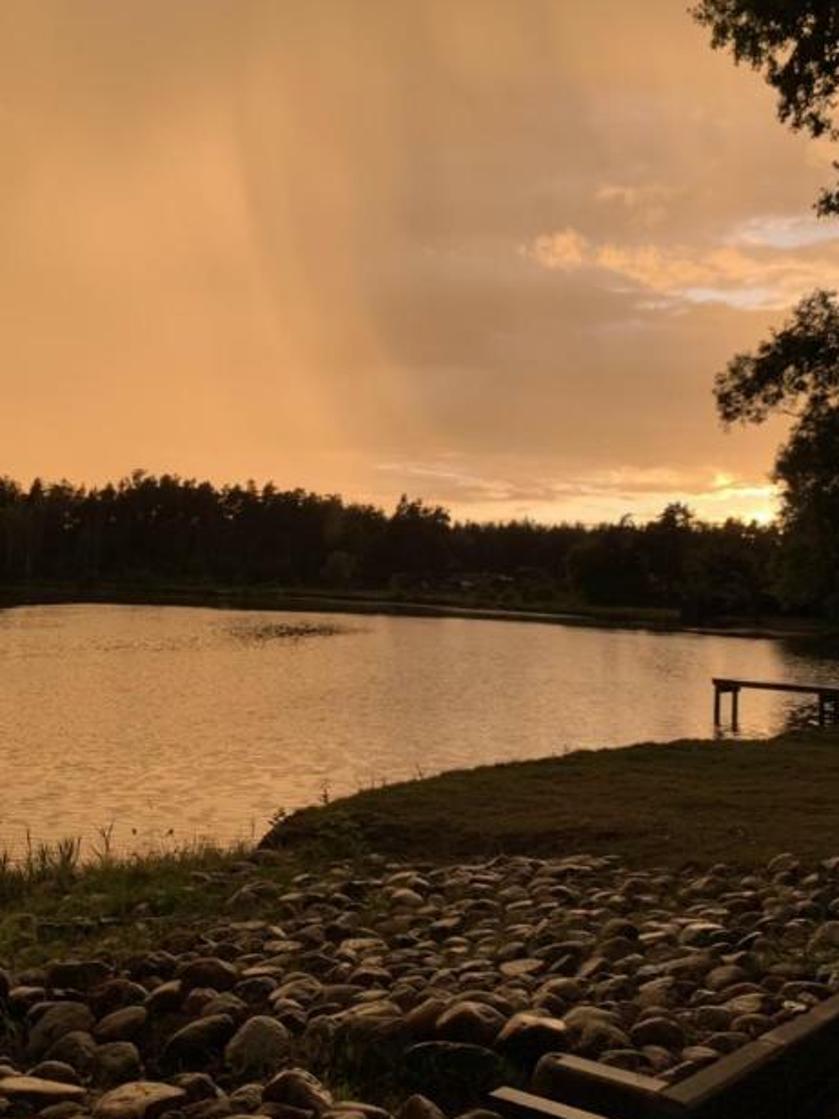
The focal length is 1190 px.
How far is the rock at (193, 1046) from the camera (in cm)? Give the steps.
Endpoints: (162, 1065), (234, 1022)
True span ~ 42.4 cm
Span in the image = sqrt((234 - 162)**2 + (1065 - 1022)**2) = 84 px
Distance = focal length * true span / span in the image = 1190 * 42.4 / 84 = 600.7 cm
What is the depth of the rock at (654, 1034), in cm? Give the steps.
Endpoints: (630, 1032), (685, 1041)
True span ~ 27.0 cm
Span in the image = sqrt((685 - 630)**2 + (1041 - 1032)**2) = 56 px
Distance = focal length * true span / span in the image = 1190 * 27.0 / 56 = 573.8 cm
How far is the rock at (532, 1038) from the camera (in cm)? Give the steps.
Endpoints: (496, 1038), (569, 1038)
True span ~ 34.4 cm
Span in the image = 569 - 496 = 73 px
Distance = focal length * true span / span in the image = 1190 * 34.4 / 73 = 560.8 cm
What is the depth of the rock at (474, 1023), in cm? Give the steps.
Endpoints: (438, 1017), (503, 1026)
True span ~ 31.8 cm
Span in the image = sqrt((503 - 438)**2 + (1026 - 1017)**2) = 66 px
Distance = focal length * true span / span in the image = 1190 * 31.8 / 66 = 573.4 cm
